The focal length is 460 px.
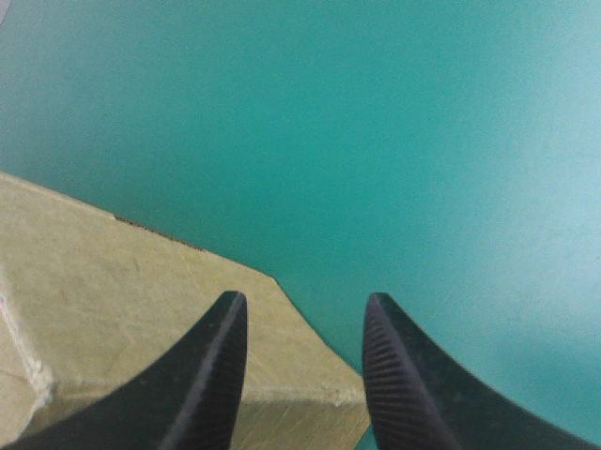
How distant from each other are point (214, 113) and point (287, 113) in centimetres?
7.3

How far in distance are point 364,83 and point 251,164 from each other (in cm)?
10.0

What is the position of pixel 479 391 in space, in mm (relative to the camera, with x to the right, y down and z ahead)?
(29, 31, 76)

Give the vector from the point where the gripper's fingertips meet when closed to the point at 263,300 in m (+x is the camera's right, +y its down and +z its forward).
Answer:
(-0.022, 0.022, 0.137)

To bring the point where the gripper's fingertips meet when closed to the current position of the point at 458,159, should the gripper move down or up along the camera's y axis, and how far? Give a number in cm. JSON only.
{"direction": "up", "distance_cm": 5.6}

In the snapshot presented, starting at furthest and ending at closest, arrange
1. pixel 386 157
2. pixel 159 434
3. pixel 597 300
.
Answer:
pixel 386 157 > pixel 597 300 > pixel 159 434

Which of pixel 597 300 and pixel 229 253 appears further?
pixel 229 253

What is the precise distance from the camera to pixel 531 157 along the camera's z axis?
23.2cm

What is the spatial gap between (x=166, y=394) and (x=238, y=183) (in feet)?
0.900

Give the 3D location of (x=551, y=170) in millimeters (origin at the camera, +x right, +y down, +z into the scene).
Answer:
(121, -16, 225)

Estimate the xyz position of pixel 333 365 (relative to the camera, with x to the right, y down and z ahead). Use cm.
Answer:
(1.8, 8.3, 23.9)

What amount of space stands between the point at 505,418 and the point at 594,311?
165 mm

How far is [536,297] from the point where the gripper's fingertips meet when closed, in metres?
0.142

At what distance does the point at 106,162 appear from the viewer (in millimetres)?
428

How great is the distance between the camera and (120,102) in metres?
0.446

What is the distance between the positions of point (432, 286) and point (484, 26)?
0.150m

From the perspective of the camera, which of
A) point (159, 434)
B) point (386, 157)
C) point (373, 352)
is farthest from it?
point (386, 157)

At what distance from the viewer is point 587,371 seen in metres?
0.196

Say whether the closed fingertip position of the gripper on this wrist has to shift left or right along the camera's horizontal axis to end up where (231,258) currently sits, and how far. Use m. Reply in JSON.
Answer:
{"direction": "left", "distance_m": 0.049}

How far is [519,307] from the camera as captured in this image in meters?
0.217

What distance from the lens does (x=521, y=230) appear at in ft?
0.739

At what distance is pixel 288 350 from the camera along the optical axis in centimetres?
21.8

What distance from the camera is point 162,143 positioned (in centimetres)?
39.7

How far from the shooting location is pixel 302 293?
0.287 m

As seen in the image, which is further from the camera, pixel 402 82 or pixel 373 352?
pixel 402 82

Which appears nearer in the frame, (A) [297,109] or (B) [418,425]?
(B) [418,425]

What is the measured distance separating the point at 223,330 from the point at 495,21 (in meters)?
0.245
